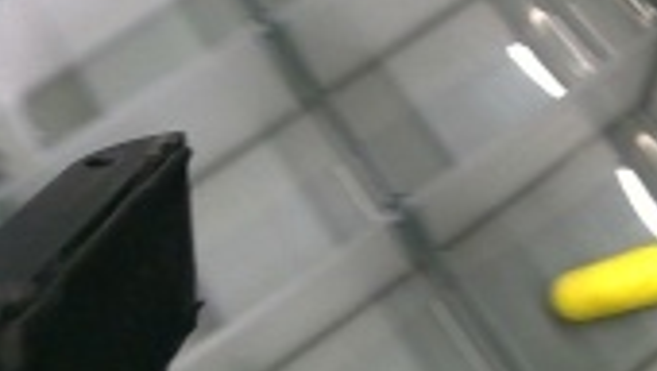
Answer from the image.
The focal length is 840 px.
Pixel (307, 314) is at a depth of 16.8 cm.
The segment joining pixel (546, 330) and the yellow earplug at (612, 284) has a length of 1.8 cm.
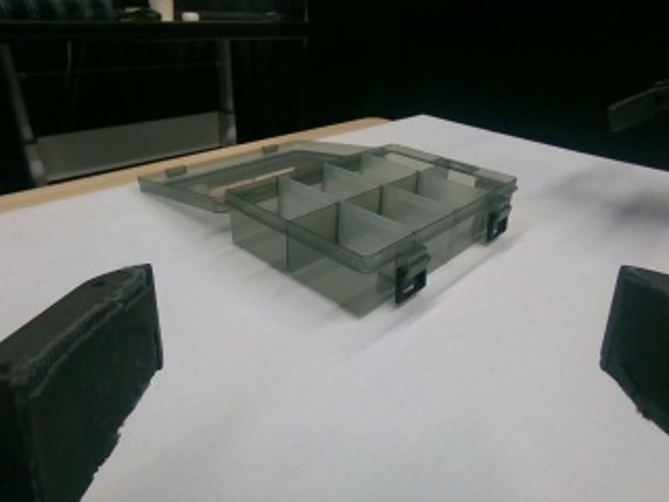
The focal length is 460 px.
Pixel (333, 475) is at a depth of 17.9 cm.
The segment joining pixel (331, 364) and pixel (42, 356) has a length of 18.4 cm.
